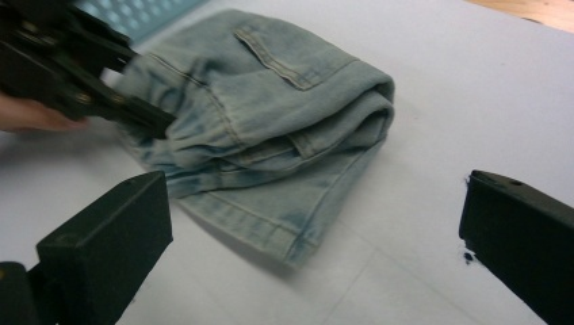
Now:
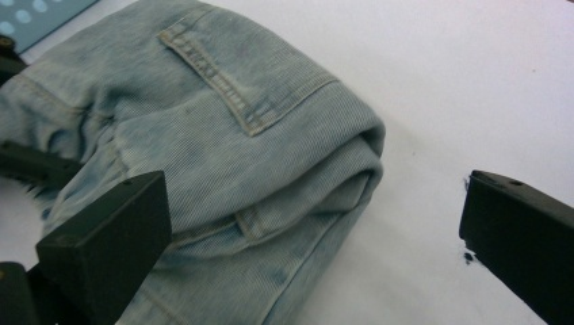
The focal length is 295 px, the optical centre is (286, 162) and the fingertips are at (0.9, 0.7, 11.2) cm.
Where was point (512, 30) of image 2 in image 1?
[486, 39]
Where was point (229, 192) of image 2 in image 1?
[295, 116]
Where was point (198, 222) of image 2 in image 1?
[274, 134]
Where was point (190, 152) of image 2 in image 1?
[265, 95]
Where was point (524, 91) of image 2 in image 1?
[497, 77]
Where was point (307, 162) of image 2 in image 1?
[345, 99]
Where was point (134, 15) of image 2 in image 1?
[217, 20]
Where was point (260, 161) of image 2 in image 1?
[312, 101]
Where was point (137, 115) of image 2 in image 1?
[224, 78]
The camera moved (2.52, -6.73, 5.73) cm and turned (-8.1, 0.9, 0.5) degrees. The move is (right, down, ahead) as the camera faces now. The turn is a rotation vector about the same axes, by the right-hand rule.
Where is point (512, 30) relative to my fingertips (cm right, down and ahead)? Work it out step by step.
Same point in image 1: (486, 39)
Lens distortion: small
With the camera's turn undone = (486, 39) rotated by (8.1, -0.9, -0.5) degrees = (492, -14)
Parallax in y = -14 − 30 = -44 px
Pixels from centre = -14 − 162 = -176 px
Depth = (focal length × move down − pixels from centre × move ahead) ÷ parallax = (295 × (-6.73) − (-176) × 5.73) ÷ (-44) = (-1985.35 − (-1008.48)) ÷ (-44) = -976.87 ÷ (-44) = 22.2 cm
Right of the camera ≈ 17.2 cm
Down from the camera ≈ -10.1 cm
Offset = (right, down, depth) − fingertips = (17.2, -10.1, 22.2) − (0.9, 0.7, 11.2) = (16.3, -10.8, 11.0) cm
Between the fingers? no
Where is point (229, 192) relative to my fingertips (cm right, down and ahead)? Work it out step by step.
Same point in image 1: (295, 116)
Lens distortion: small
With the camera's turn undone = (295, 116) rotated by (8.1, -0.9, -0.5) degrees = (290, 72)
Parallax in y = 72 − 192 = -120 px
Pixels from centre = 72 − 162 = -90 px
Depth = (focal length × move down − pixels from centre × move ahead) ÷ parallax = (295 × (-6.73) − (-90) × 5.73) ÷ (-120) = (-1985.35 − (-515.7)) ÷ (-120) = -1469.65 ÷ (-120) = 12.2 cm
Right of the camera = (x − centre x) × depth ÷ focal length = (229 − 286) × 12.2 ÷ 295 = -2.4 cm
Down from the camera = (y − centre y) × depth ÷ focal length = (192 − 162) × 12.2 ÷ 295 = 1.2 cm
Offset = (right, down, depth) − fingertips = (-2.4, 1.2, 12.2) − (0.9, 0.7, 11.2) = (-3.3, 0.5, 1.0) cm
Between the fingers? maybe
